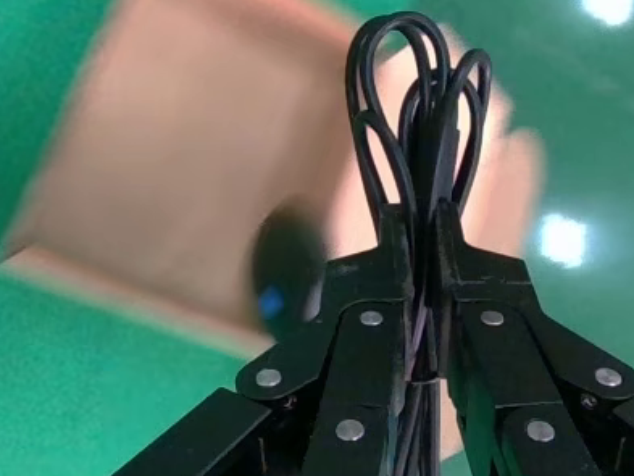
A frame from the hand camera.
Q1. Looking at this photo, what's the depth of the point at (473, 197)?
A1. Approx. 23.3 inches

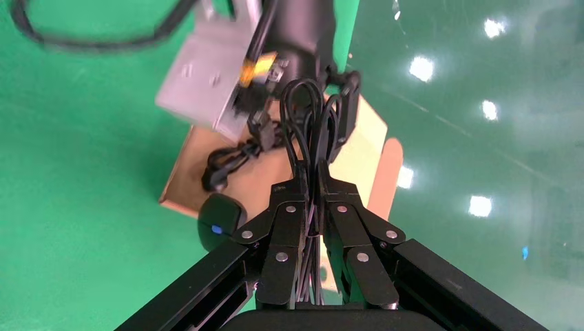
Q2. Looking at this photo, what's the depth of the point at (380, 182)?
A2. Approx. 22.4 inches

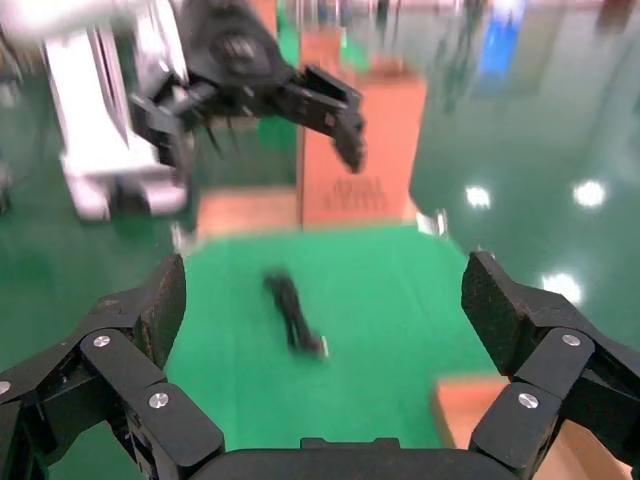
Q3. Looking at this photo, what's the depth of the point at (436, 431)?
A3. Approx. 23.1 inches

